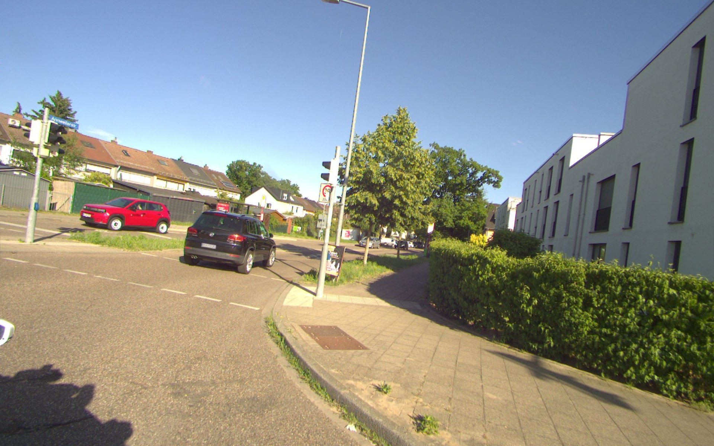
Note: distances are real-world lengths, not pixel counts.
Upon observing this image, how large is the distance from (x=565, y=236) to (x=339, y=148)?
18239 millimetres

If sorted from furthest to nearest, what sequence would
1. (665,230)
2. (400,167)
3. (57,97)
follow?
(57,97) → (400,167) → (665,230)

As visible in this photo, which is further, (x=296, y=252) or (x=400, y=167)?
(x=296, y=252)

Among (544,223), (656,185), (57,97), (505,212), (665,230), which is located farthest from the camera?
(57,97)

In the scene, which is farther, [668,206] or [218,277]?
[668,206]

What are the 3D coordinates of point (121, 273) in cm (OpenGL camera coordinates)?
(-506, -83, -784)

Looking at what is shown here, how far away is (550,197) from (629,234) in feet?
45.0

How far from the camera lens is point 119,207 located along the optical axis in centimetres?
1702

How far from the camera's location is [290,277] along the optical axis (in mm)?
11807

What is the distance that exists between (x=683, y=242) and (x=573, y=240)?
10.0 meters

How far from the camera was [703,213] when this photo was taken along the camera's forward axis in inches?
377

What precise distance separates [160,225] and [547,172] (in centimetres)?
2710

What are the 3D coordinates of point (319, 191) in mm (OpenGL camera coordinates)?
(-1195, 1229, -11243)

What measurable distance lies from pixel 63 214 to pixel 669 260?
1040 inches

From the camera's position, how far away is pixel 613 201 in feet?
50.5

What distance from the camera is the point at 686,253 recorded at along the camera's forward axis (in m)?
10.1

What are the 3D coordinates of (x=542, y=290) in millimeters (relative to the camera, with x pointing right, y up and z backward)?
(2775, -836, -5556)

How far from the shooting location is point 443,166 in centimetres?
4913

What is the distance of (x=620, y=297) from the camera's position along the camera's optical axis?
471 centimetres

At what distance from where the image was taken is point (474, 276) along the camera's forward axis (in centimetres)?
665

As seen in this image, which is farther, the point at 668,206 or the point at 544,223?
the point at 544,223

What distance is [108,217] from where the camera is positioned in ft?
53.8

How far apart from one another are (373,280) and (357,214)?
12.7 ft
